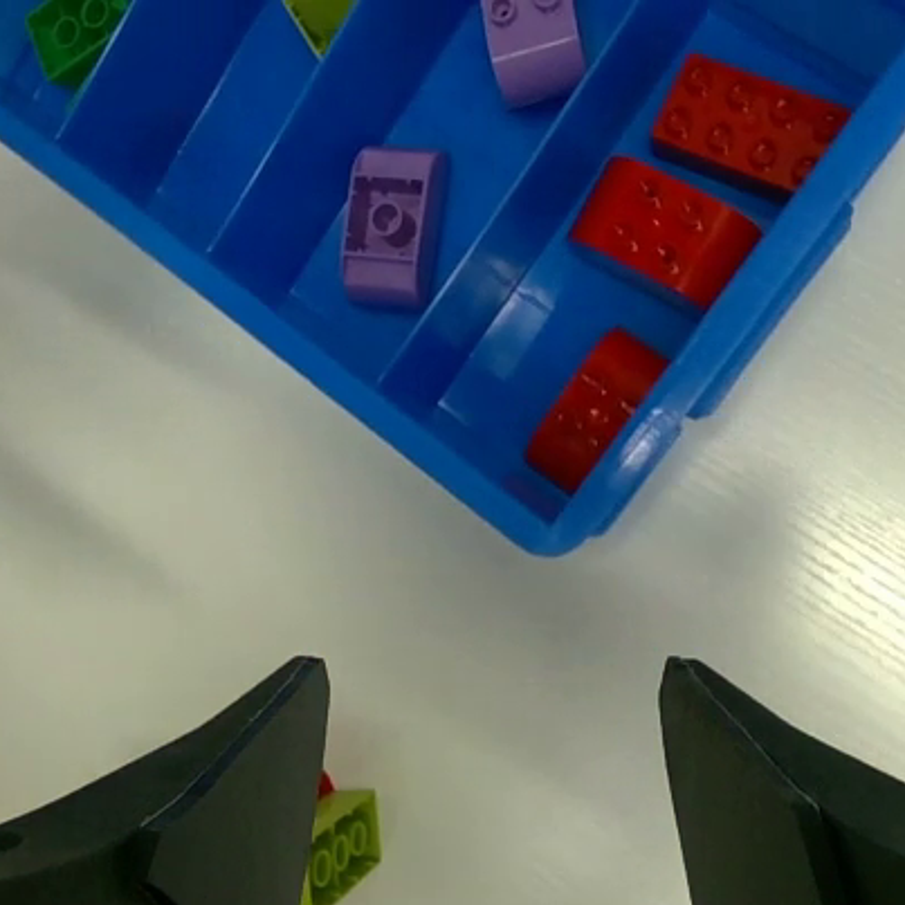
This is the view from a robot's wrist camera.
### Suppose the blue tray near x=209, y=135 gets nudged to the left in the picture; would it end up more centred?
a) yes b) no
b) no

### If this photo were printed on thin paper and viewed from the front, which side would the blue tray near x=209, y=135 be on, right or left?
a) left b) right
a) left

